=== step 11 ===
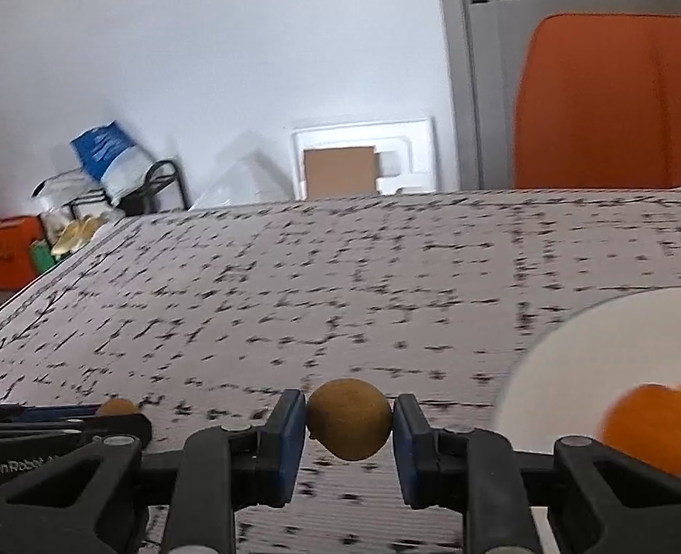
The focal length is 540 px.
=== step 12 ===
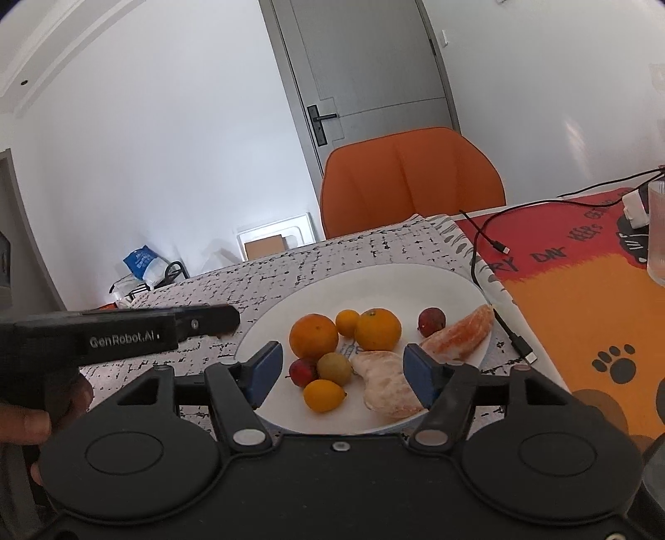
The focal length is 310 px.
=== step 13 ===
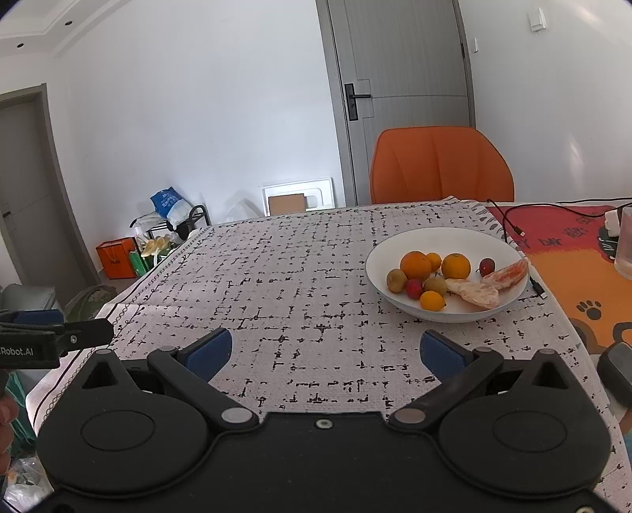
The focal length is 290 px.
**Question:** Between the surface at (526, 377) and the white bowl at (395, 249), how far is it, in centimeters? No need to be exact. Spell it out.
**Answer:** Thirty-five centimetres

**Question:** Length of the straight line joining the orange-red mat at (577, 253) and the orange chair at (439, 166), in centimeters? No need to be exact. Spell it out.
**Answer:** Fifty-eight centimetres

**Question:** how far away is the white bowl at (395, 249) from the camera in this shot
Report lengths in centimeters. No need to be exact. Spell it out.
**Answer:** Forty-one centimetres

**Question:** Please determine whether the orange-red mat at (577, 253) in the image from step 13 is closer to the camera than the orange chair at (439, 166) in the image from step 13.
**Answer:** Yes

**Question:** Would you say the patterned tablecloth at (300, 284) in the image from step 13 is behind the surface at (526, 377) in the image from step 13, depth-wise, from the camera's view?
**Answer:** Yes

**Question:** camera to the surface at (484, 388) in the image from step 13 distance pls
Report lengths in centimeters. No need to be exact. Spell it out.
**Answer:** Seven centimetres

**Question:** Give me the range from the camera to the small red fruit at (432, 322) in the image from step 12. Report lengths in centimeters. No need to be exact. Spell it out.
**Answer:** Twenty-four centimetres

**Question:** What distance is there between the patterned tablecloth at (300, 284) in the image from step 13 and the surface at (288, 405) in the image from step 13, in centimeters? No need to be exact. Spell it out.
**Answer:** Twenty centimetres

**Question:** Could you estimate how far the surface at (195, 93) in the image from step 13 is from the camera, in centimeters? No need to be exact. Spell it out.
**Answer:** One hundred sixty-three centimetres

